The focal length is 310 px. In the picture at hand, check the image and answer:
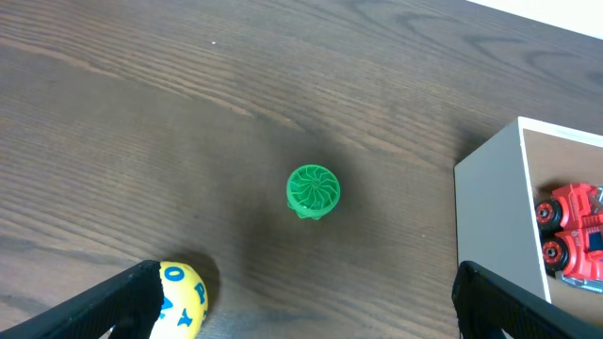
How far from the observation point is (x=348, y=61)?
1.344ft

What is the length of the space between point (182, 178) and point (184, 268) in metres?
0.109

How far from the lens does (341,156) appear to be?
0.343 meters

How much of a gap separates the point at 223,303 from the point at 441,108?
1.120ft

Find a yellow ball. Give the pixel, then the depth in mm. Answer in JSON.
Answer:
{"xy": [184, 292], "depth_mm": 212}

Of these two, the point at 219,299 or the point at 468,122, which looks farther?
the point at 468,122

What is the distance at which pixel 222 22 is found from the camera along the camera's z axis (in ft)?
1.349

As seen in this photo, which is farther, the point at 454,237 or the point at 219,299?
the point at 454,237

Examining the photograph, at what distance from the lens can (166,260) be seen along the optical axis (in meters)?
0.271

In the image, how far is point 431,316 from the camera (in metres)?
0.281

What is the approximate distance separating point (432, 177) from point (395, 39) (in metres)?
0.220

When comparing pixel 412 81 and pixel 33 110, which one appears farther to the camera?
pixel 412 81

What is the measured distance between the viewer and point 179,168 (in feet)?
1.020

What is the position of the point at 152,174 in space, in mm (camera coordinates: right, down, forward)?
(-152, 5, 304)

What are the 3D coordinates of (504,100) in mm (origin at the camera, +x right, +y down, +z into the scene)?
(276, -96, 418)

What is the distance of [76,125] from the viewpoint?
31.7 centimetres

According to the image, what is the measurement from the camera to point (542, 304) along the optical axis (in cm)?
6.7

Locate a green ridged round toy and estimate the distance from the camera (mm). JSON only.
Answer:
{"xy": [311, 191], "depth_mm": 292}

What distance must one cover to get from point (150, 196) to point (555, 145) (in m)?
0.385
